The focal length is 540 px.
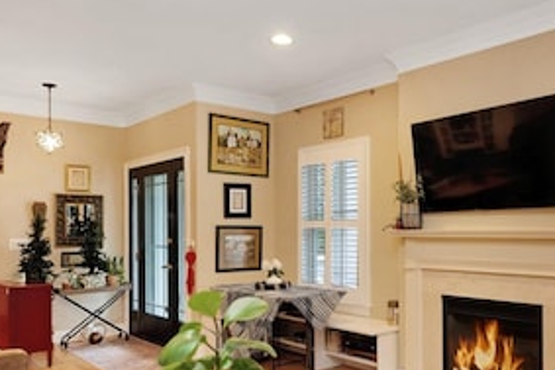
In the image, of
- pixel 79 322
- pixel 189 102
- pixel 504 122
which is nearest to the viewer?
pixel 504 122

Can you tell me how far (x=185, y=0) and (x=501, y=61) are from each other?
2068mm

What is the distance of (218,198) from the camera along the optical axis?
18.0 ft

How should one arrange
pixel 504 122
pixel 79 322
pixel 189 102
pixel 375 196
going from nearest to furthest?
pixel 504 122 < pixel 375 196 < pixel 189 102 < pixel 79 322

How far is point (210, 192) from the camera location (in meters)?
5.41

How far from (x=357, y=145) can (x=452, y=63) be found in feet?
4.11

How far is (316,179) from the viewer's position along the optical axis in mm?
5317

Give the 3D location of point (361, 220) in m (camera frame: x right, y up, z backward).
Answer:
(0.78, -0.32, -4.75)

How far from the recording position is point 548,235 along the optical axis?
309 cm

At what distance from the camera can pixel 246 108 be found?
5.73 metres

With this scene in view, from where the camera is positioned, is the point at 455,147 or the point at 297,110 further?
the point at 297,110

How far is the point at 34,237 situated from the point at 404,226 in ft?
13.1

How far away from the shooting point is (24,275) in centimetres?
606

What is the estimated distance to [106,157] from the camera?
6785 millimetres

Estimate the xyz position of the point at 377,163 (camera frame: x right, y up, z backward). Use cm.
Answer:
(90, 18, -467)

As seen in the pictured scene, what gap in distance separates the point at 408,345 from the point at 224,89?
304 centimetres

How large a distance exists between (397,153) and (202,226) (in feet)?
6.59

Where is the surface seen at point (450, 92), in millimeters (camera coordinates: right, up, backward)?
(1276, 669, -3851)

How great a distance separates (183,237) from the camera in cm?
566

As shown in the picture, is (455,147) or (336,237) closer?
(455,147)

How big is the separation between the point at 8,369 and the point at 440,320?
2698 millimetres

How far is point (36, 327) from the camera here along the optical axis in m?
5.44

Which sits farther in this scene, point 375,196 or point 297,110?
point 297,110
